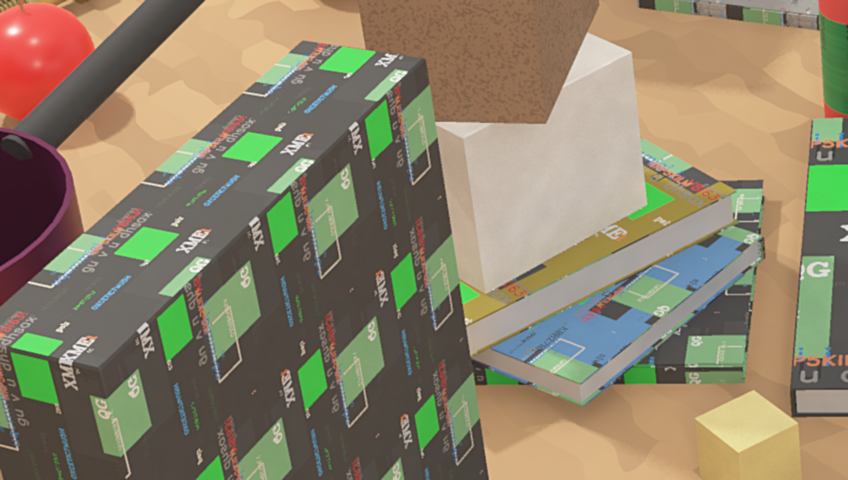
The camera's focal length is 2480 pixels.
Point (120, 88) — depth, in metres? Leave out the unit.
1.447
Can you estimate how far point (403, 329) is from the cube at (748, 441), in metres? Leave out the unit.
0.236
Between point (113, 192) and point (120, 88), how far is it, in metres? Leave out the unit.
0.120
Which has the larger distance to the camera, point (113, 192) or point (544, 366)?
point (113, 192)
Tell me how far into the scene point (723, 358) sits, measured from the camera. Report lengths in metres. Leave out the unit.
1.122
Which one is closer to the lens, point (798, 116) or point (403, 329), in this image?
point (403, 329)
